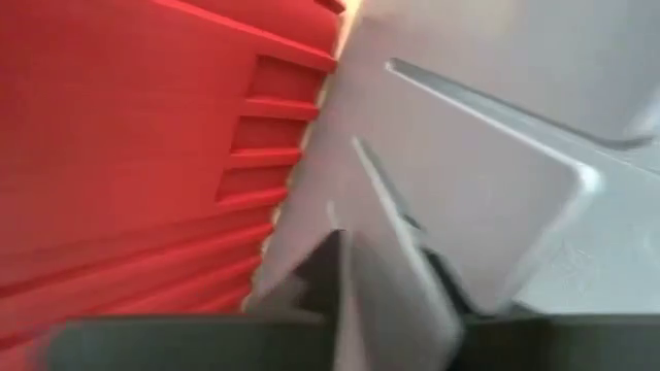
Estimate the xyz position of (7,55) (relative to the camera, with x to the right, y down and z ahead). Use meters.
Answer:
(-0.073, -0.030, 0.075)

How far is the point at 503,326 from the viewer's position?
0.04 metres

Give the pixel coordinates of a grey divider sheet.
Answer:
(485, 196)

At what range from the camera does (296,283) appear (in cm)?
6.9

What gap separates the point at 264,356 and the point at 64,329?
0.02 m

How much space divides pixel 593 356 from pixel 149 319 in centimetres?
4.7

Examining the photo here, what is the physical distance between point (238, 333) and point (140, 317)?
0.01m

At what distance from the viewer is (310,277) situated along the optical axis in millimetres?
71

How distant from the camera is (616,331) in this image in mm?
34

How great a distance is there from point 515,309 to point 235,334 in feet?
0.16

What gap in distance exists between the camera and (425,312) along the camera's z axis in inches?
2.79

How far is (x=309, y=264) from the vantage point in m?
0.08

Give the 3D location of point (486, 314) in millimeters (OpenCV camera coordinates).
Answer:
(26, 22, 57)

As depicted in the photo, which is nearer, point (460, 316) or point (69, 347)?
point (69, 347)

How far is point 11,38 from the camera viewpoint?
7.4cm

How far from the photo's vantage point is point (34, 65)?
79 millimetres
